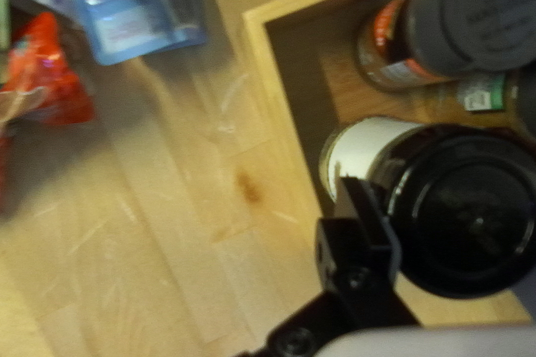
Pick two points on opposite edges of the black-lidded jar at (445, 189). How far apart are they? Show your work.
Physical size ≈ 3.6 cm
Opposite edges: (396, 234), (505, 137)
Apparent size = √((505 − 396)² + (234 − 137)²) = 146 px
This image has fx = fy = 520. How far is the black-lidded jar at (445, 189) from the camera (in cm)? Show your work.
Depth = focal length × physical size / apparent size = 520 × 3.6 / 146 = 12.8 cm
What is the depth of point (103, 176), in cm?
29.6
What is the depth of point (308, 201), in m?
0.25
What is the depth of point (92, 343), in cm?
31.1
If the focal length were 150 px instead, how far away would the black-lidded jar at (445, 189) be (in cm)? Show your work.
Depth = focal length × physical size / apparent size = 150 × 3.6 / 146 = 3.7 cm
